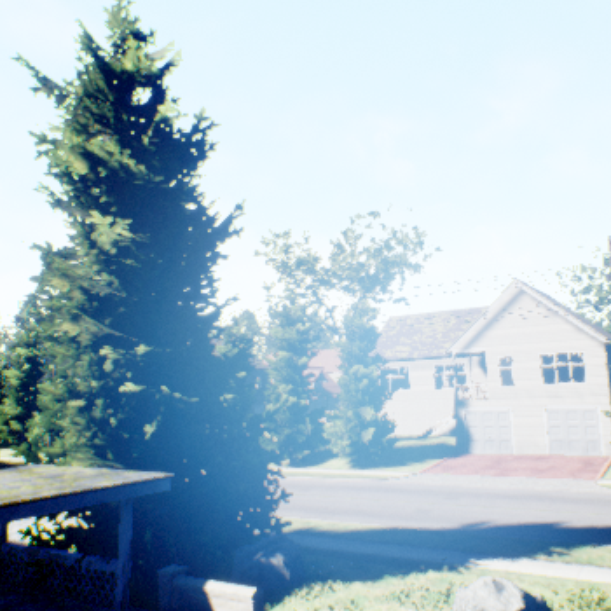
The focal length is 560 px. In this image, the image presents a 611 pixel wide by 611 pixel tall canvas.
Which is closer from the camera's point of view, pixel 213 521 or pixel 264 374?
pixel 213 521

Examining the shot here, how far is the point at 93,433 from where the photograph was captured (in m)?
14.5

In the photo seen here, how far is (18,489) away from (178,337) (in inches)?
185

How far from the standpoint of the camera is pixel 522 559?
1442 centimetres

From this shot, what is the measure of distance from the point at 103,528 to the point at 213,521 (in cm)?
255

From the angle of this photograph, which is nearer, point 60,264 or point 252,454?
point 60,264

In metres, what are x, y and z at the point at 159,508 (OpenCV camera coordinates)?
(-3.87, 5.68, 16.66)

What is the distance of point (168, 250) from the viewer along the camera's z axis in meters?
15.8

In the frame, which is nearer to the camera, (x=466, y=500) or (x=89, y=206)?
(x=89, y=206)

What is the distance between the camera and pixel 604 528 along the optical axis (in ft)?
56.3

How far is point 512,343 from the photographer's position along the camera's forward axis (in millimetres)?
35277

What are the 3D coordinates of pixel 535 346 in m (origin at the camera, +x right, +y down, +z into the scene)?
(14.99, 2.74, 34.30)

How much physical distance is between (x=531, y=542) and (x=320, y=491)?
13.7 m

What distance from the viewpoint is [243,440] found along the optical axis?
17.6 metres

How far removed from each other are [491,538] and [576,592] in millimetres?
4691

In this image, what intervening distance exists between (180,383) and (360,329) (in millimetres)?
22277

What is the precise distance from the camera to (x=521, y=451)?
34131 millimetres

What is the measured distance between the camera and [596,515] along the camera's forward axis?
18.8 meters

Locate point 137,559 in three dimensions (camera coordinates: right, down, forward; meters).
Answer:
(-3.88, 6.12, 14.51)

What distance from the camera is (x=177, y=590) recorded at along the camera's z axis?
1296 cm

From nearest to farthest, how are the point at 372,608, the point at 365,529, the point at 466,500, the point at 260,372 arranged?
the point at 372,608 → the point at 365,529 → the point at 466,500 → the point at 260,372

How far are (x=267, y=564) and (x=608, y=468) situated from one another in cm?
2242

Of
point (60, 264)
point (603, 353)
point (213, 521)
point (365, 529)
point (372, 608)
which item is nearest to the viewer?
point (372, 608)
